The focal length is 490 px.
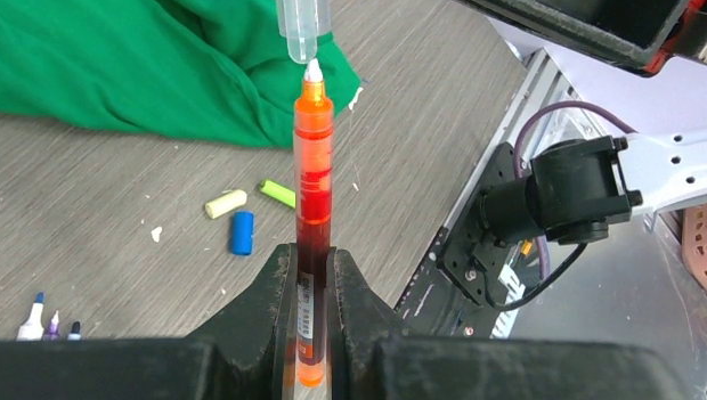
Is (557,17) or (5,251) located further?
(5,251)

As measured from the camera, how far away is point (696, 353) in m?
0.74

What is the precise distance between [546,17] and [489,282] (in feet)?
1.43

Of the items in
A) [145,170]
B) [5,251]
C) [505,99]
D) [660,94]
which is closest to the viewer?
[5,251]

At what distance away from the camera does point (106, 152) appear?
0.33 metres

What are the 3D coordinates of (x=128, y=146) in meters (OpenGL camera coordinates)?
(-0.159, 0.038, -0.336)

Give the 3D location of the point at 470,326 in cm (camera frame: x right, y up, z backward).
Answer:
(11.1, -12.2, -48.4)

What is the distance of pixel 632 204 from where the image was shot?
0.41 meters

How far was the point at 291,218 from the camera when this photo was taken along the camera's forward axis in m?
0.40

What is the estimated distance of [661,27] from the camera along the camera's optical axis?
0.10 meters

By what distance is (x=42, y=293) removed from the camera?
278 mm

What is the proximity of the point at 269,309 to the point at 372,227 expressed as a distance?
0.36m

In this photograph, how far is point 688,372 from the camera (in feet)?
2.34

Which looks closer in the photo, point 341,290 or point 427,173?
point 341,290

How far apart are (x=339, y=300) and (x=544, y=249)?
1.755 ft

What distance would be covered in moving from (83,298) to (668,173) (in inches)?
17.15

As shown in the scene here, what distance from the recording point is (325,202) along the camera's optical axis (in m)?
0.13

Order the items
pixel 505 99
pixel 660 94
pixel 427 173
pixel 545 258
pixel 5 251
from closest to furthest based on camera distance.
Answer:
pixel 5 251
pixel 427 173
pixel 545 258
pixel 505 99
pixel 660 94

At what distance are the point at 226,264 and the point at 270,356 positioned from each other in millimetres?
288

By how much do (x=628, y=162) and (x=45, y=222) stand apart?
1.428 ft

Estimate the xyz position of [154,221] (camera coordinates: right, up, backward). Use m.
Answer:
(-0.139, -0.015, -0.333)

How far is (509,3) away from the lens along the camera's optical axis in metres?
0.10

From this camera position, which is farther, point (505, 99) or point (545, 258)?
point (505, 99)
